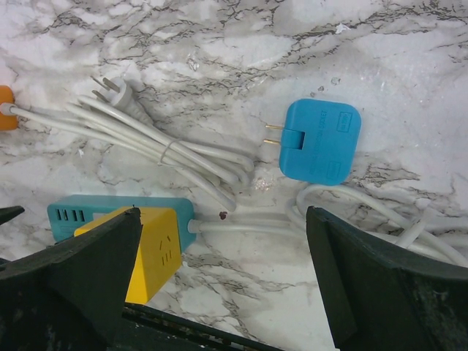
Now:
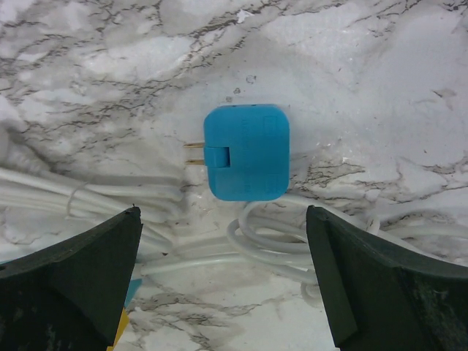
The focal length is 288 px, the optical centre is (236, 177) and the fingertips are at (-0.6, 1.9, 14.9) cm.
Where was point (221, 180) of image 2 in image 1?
[291, 159]
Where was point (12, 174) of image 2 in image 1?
[128, 119]
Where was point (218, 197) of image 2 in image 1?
[284, 174]
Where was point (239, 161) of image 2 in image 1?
[310, 147]
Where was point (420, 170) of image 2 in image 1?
out of view
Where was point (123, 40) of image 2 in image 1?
[239, 33]
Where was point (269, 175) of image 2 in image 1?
[333, 164]
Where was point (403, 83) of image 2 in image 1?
out of view
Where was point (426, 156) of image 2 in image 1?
out of view
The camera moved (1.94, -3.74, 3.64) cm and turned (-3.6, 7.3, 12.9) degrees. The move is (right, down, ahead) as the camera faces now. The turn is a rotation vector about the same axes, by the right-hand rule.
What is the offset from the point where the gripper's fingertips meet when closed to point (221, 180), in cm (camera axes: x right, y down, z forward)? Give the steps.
Match in image 1: (291, 159)
Lens distortion: small
Without the rotation = (291, 159) rotated by (3.6, -7.3, -12.9) degrees = (247, 134)
Parallax in y = 134 - 180 = -46 px
Pixels from centre = 134 - 177 = -43 px
Depth = (focal length · move down - pixels from centre · move ahead) / parallax = (288 · (-3.74) - (-43) · 3.64) / (-46) = (-1077.12 - (-156.52)) / (-46) = -920.6 / (-46) = 20.0 cm
Right of the camera = (x - centre x) · depth / focal length = (221 - 236) · 20.0 / 288 = -1.0 cm
Down from the camera = (y - centre y) · depth / focal length = (180 - 177) · 20.0 / 288 = 0.2 cm
From the fingertips = (right, down, depth) - fingertips = (-1.0, 0.2, 20.0) - (-0.6, 1.9, 14.9) = (-0.4, -1.7, 5.1) cm
Between the fingers? no
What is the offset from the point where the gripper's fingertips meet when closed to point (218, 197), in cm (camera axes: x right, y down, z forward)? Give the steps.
Match in image 1: (284, 174)
Lens distortion: small
Without the rotation = (284, 174) rotated by (3.6, -7.3, -12.9) degrees = (243, 150)
Parallax in y = 150 - 197 = -47 px
Pixels from centre = 150 - 177 = -27 px
Depth = (focal length · move down - pixels from centre · move ahead) / parallax = (288 · (-3.74) - (-27) · 3.64) / (-47) = (-1077.12 - (-98.28)) / (-47) = -978.84 / (-47) = 20.8 cm
Right of the camera = (x - centre x) · depth / focal length = (218 - 236) · 20.8 / 288 = -1.3 cm
Down from the camera = (y - centre y) · depth / focal length = (197 - 177) · 20.8 / 288 = 1.4 cm
From the fingertips = (right, down, depth) - fingertips = (-1.3, 1.4, 20.8) - (-0.6, 1.9, 14.9) = (-0.7, -0.5, 5.9) cm
Between the fingers? no
